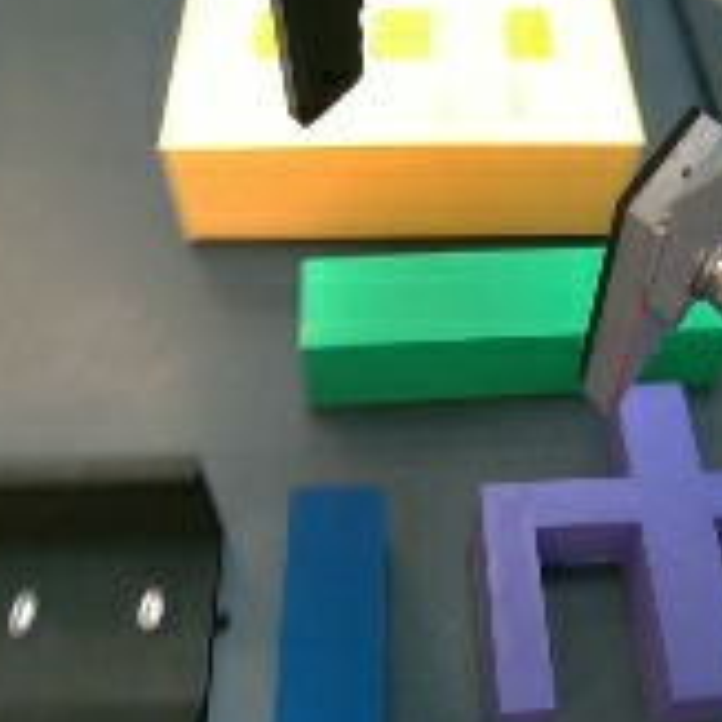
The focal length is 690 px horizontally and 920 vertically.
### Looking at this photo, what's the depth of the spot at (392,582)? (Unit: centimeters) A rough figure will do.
29

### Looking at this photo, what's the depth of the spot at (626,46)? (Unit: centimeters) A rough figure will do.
44

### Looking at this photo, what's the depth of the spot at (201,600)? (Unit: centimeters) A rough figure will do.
29

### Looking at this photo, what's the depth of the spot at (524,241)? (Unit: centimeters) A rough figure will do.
37

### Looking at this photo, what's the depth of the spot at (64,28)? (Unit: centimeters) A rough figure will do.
46

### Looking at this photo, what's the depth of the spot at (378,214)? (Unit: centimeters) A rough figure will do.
36

